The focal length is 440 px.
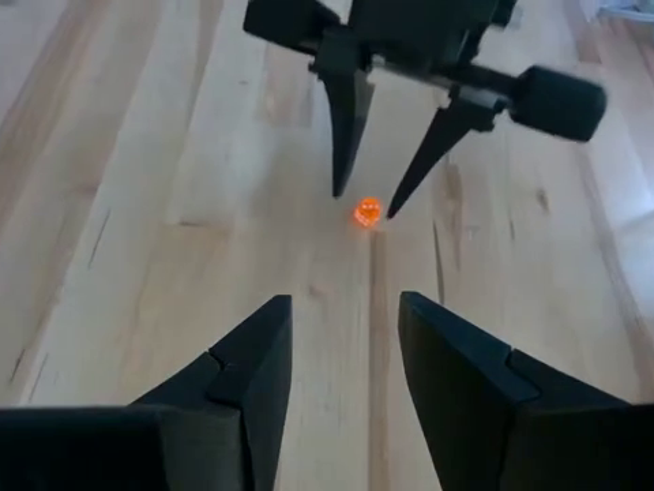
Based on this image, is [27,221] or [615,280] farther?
[615,280]

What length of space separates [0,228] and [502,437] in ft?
0.964

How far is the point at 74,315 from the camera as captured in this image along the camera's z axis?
239mm

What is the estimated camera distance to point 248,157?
0.308 metres

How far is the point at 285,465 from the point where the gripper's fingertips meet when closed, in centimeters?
14.5

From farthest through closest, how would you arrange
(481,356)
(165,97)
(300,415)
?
(165,97) → (300,415) → (481,356)

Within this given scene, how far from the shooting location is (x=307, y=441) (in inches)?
8.90

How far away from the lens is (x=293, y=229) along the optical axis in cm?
28.5

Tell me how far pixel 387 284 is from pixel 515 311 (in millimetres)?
82

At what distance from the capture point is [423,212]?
1.006 feet

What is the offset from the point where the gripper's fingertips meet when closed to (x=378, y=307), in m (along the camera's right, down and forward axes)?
(0.024, 0.019, 0.158)

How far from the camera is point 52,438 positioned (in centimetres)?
3.4

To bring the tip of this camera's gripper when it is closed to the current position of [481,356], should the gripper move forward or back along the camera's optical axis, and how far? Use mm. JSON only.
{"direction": "back", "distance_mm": 35}

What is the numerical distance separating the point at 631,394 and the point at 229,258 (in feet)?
0.822

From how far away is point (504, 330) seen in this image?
27.3cm

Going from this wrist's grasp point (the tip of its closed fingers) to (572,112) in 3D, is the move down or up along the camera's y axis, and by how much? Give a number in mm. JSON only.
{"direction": "up", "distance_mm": 81}

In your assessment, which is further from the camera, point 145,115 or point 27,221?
point 145,115

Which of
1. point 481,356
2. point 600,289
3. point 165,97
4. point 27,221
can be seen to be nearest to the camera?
point 481,356

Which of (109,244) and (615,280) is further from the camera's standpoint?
(615,280)

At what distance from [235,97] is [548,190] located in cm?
24.3

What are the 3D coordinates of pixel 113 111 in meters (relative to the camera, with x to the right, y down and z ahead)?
(-0.152, -0.096, 0.311)

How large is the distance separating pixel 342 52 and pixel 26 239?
211 mm

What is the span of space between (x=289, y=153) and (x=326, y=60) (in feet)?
0.292

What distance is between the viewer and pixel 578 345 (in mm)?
275

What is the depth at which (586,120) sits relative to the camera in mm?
211

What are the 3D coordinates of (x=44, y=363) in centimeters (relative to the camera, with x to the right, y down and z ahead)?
(-14.7, 6.1, 22.5)

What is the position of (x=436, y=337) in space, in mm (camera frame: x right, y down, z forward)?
(21, 18, 87)
